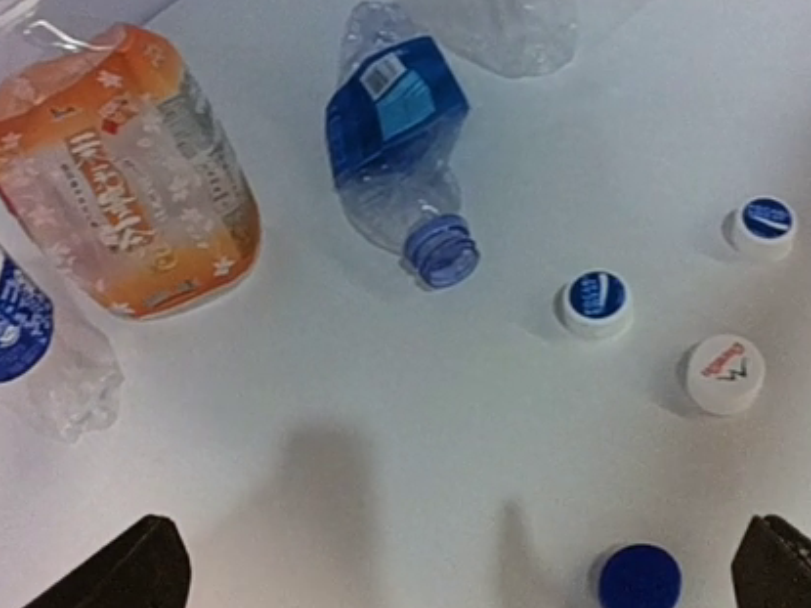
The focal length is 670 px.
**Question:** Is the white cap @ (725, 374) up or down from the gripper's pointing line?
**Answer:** Down

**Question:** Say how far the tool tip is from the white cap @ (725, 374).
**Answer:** Around 18.5 centimeters

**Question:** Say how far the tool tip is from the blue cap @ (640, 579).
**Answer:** Around 15.0 centimeters

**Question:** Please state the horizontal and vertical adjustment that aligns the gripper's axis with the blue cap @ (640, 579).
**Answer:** Right: 6.4 centimeters; down: 11.5 centimeters

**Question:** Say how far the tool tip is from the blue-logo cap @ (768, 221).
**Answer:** Around 24.5 centimeters

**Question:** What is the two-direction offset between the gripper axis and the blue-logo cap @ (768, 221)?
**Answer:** Right: 14.2 centimeters; down: 3.3 centimeters

